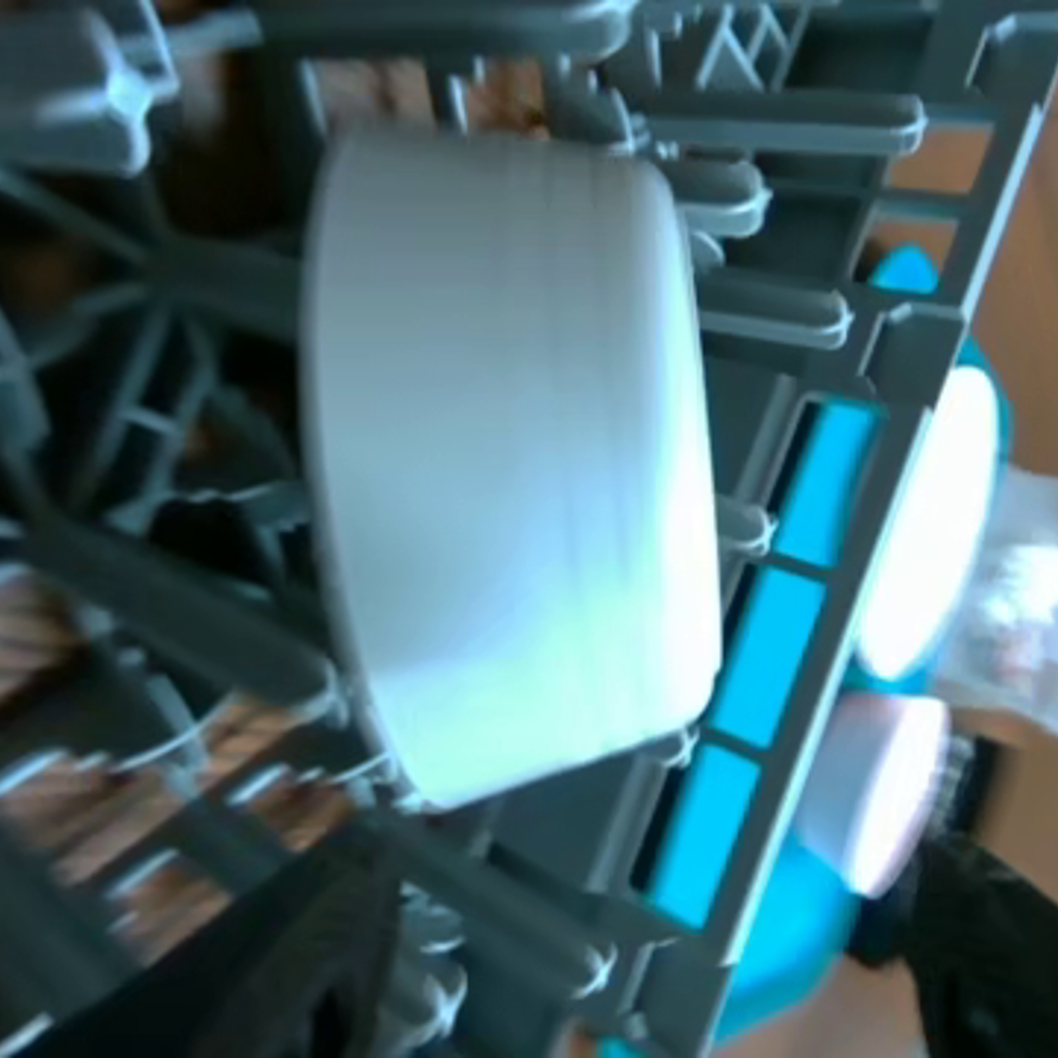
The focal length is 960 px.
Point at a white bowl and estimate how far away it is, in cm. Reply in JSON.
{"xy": [501, 339], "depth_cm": 12.1}
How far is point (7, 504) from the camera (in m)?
0.16
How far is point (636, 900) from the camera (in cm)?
26.6
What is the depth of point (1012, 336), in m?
0.67
